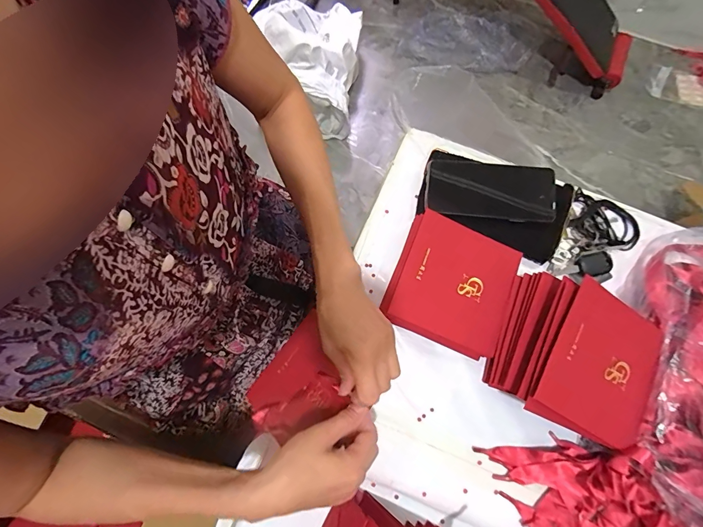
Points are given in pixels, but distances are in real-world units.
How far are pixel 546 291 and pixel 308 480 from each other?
0.323 metres

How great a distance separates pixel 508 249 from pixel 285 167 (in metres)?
0.291

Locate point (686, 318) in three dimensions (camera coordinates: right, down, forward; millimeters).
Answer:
(389, 63, 409)

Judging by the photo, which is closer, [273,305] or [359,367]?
[359,367]

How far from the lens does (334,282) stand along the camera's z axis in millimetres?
357

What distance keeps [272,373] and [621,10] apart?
76.21 inches

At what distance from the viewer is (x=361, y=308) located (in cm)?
35.4

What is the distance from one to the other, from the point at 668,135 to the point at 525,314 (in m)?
1.487

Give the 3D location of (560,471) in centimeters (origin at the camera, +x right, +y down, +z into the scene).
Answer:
(23.7, 23.5, 39.9)

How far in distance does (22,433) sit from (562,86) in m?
1.844

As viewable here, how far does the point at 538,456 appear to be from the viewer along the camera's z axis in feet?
1.333

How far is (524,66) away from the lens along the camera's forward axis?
147.4 centimetres

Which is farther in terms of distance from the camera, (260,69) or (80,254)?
(260,69)

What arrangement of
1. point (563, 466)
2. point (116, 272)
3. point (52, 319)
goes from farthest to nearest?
point (563, 466) > point (116, 272) > point (52, 319)

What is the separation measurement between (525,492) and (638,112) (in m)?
1.575

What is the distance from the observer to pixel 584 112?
56.22 inches

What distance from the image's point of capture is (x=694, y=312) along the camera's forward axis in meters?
0.413

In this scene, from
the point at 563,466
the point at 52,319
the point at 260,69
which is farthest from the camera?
the point at 563,466

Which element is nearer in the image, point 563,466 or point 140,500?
point 140,500

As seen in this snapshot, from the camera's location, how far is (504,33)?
1.480 m

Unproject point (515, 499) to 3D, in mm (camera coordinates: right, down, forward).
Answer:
(189, 272, 406)

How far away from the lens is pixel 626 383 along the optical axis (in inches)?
14.68

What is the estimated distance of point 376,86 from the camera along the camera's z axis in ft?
4.845
